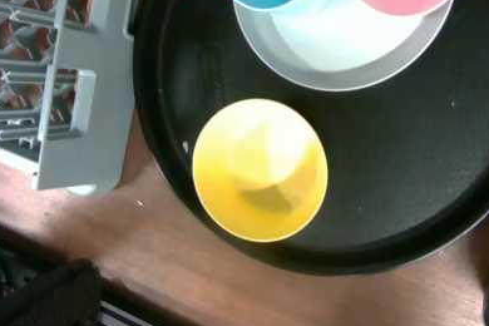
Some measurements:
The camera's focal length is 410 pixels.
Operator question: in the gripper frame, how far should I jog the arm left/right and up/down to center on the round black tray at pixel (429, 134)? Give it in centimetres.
Move the gripper 11.6 centimetres to the right and 7.4 centimetres down.
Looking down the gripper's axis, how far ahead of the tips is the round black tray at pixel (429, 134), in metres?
I'd say 0.244 metres.
